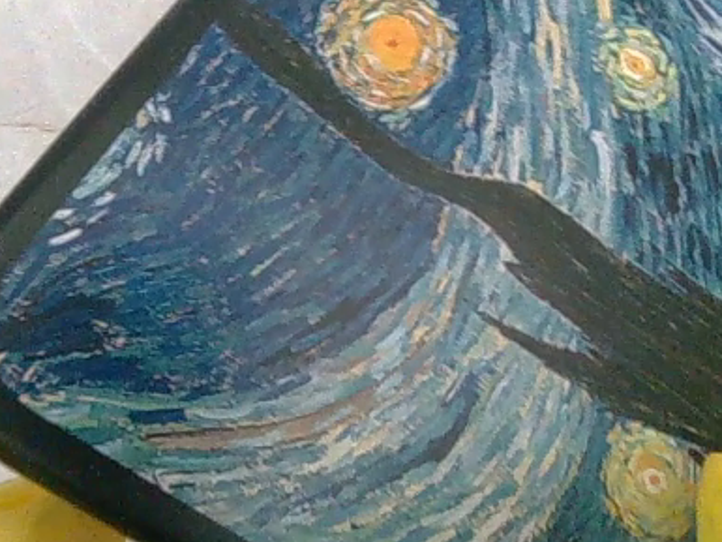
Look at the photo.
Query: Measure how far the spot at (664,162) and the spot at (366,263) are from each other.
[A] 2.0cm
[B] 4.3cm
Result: B
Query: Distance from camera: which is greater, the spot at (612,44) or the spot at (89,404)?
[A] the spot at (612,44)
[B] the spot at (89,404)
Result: A
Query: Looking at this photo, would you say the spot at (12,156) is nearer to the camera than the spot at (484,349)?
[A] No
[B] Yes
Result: A
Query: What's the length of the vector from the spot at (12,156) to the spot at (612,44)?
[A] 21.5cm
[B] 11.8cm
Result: B
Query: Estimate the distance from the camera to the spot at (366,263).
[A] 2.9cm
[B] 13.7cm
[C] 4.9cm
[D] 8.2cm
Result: D
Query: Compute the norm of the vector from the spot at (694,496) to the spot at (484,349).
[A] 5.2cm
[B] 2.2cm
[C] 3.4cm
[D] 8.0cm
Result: C
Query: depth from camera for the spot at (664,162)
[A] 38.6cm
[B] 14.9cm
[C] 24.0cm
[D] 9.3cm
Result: D
